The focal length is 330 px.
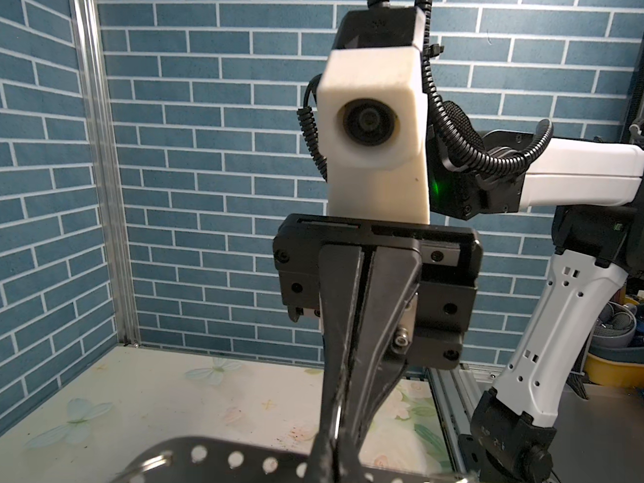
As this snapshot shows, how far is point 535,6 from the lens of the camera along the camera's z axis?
56.2 cm

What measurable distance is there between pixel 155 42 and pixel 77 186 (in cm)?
30.6

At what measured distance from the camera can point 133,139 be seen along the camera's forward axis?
0.72 meters

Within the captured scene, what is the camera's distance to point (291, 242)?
15.5 centimetres

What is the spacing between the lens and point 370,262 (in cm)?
14.5

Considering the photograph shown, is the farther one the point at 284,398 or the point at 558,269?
the point at 284,398

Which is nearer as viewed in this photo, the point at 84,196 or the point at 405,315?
the point at 405,315

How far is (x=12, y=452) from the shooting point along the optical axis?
1.634 ft

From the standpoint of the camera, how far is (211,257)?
0.76 metres

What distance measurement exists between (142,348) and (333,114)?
83.4cm

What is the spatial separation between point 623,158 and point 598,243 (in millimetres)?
94

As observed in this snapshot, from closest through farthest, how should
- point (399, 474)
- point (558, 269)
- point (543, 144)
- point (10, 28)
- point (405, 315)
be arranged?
point (399, 474)
point (405, 315)
point (543, 144)
point (558, 269)
point (10, 28)

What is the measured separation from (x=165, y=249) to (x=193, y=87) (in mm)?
336

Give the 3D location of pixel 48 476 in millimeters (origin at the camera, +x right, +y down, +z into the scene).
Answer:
(-387, 310, 463)

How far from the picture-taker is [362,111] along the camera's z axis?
4.17 inches

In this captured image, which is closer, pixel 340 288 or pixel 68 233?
pixel 340 288

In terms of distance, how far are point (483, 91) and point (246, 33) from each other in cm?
44.8

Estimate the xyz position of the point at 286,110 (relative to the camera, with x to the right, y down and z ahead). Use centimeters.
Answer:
(-7.0, -23.7, 65.7)

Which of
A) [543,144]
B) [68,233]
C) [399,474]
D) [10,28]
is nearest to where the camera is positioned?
[399,474]

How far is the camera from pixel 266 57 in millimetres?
637

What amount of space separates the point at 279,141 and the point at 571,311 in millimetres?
548

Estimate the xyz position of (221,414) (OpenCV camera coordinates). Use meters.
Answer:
(-0.177, 0.288, 0.581)

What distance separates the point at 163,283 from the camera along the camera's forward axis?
795 millimetres
